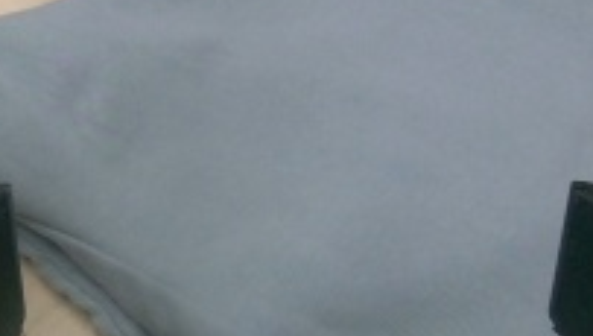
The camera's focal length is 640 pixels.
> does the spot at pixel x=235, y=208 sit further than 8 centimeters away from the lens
yep
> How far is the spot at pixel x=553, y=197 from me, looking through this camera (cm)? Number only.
18.1
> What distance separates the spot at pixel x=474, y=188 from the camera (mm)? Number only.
178
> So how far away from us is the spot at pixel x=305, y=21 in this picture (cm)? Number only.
20.6
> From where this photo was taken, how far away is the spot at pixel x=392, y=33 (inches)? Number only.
8.4
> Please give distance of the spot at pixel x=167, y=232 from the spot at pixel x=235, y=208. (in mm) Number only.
18
